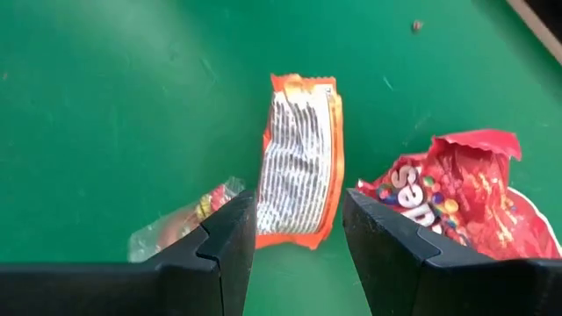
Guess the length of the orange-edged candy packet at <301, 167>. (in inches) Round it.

3

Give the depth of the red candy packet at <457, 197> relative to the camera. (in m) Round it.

0.12

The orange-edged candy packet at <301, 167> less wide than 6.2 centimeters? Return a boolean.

True

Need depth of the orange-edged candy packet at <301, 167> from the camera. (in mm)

124

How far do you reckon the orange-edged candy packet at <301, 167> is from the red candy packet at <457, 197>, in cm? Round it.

7

